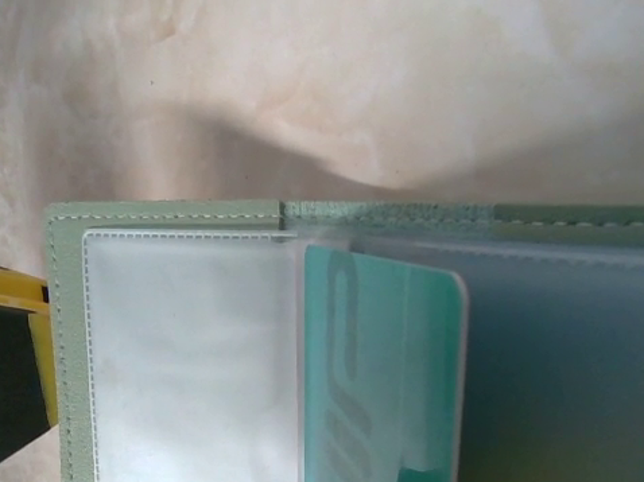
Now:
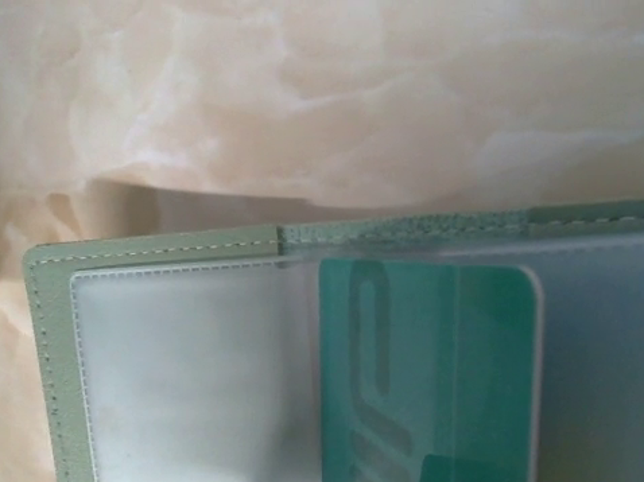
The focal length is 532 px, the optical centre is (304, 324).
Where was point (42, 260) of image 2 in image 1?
moved
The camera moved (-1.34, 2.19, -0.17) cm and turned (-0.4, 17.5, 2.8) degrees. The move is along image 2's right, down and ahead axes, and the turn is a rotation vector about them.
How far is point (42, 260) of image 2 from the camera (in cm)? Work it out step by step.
Match in image 1: it moved, so can't triangulate
Depth by eye ≈ 11.9 cm
